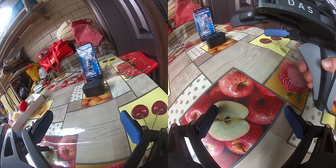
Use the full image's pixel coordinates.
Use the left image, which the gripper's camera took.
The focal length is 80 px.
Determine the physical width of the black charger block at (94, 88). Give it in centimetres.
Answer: Somewhere near 7.0 cm.
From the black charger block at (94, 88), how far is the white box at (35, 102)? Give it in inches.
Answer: Somewhere around 12.7 in.
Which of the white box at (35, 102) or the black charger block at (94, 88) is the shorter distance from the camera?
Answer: Pretty sure it's the black charger block.
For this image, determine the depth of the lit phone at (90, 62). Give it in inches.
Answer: Somewhere near 12.4 in.
